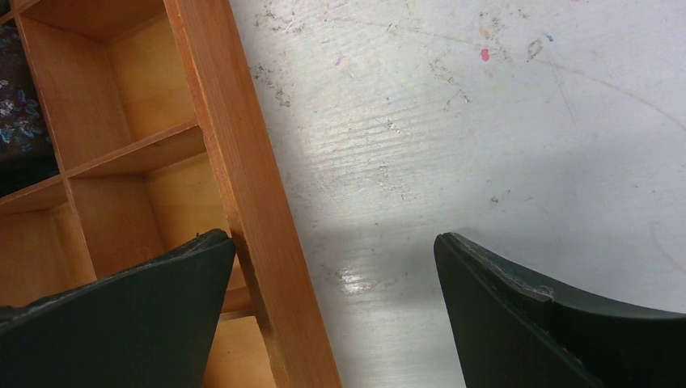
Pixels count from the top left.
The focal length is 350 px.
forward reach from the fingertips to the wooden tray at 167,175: 2 in
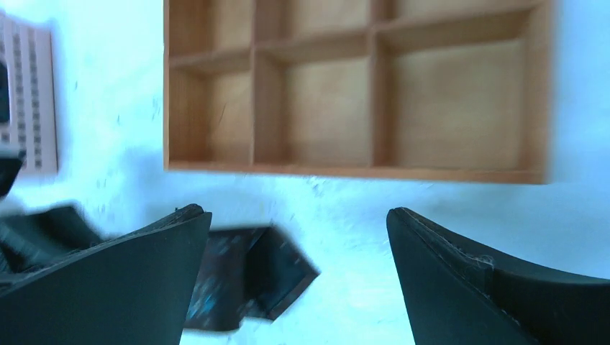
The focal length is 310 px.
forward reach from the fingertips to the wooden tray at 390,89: 4 in
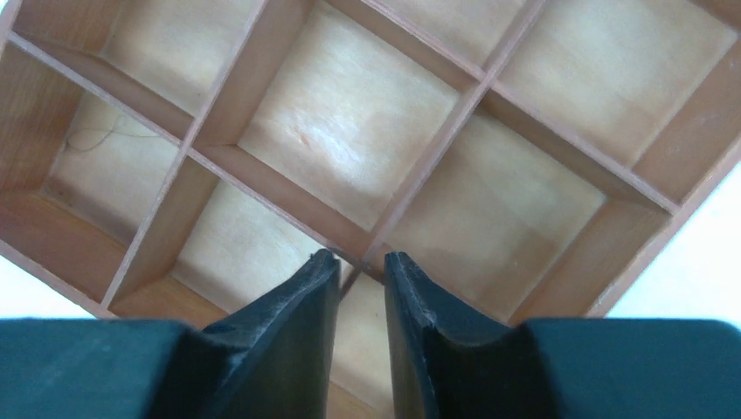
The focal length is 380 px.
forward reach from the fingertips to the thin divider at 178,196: 1 in
